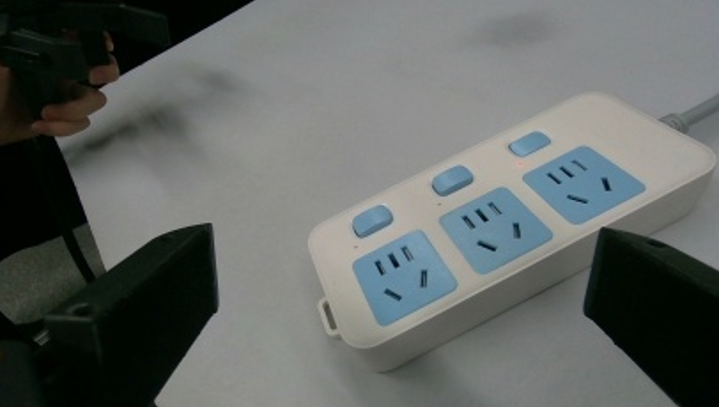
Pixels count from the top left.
In terms of distance to the camera, which is greater: pixel (x=663, y=213) or pixel (x=298, y=13)?
Pixel (x=298, y=13)
How far from the camera would you say pixel (x=98, y=241) is? Round it.
~11 inches
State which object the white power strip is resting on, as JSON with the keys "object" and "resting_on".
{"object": "white power strip", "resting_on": "table"}
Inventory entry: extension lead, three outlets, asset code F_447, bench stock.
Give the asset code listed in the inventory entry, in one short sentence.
The asset code is F_447.
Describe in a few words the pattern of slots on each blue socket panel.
Three upper slots, two angled lower slots
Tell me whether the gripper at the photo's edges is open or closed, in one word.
Open
Please compute the straight-line distance between the switches at (x=450, y=181) and pixel (x=663, y=213). Round it.
~3 inches
distance from camera to the switches at (x=450, y=181)? Round it.
~7 inches
